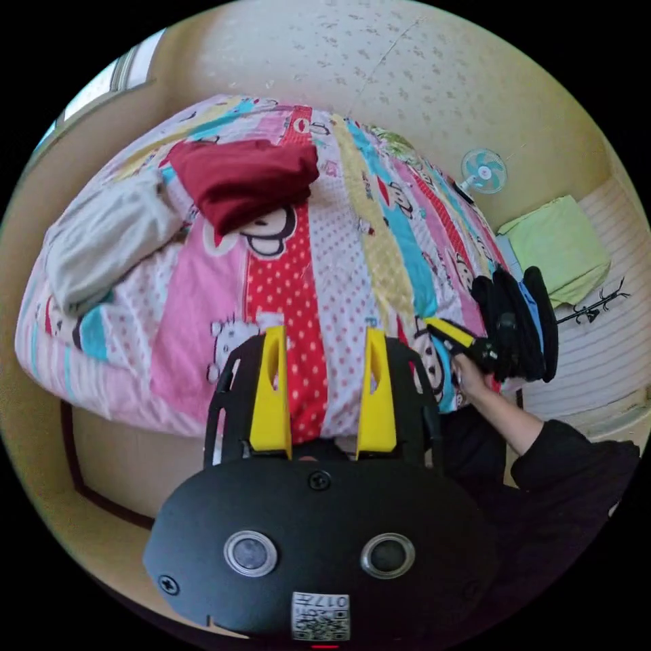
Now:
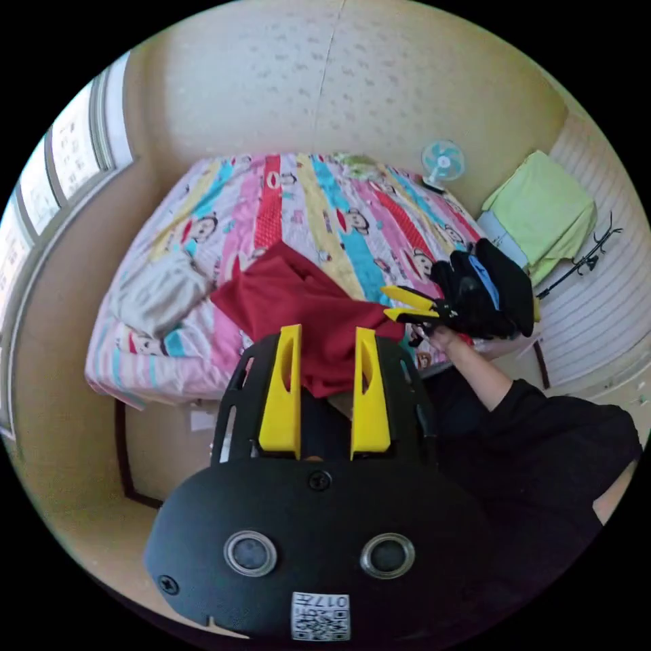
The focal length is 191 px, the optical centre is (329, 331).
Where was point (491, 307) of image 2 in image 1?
[535, 348]
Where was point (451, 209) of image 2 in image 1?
[480, 222]
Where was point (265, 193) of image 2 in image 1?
[290, 134]
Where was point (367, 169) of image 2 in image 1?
[407, 151]
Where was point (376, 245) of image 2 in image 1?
[421, 235]
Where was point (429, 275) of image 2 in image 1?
[471, 290]
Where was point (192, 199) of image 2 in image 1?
[194, 122]
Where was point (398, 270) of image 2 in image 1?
[444, 275]
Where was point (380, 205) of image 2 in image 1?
[421, 192]
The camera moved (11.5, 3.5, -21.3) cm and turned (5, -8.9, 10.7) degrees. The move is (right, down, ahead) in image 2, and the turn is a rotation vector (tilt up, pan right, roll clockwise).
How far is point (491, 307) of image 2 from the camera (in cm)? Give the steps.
Same point in image 1: (535, 348)
Lens distortion: too large to triangulate
Depth ≈ 45.6 cm
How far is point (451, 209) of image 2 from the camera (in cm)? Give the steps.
Same point in image 1: (480, 222)
Lens distortion: too large to triangulate
Depth ≈ 102.6 cm
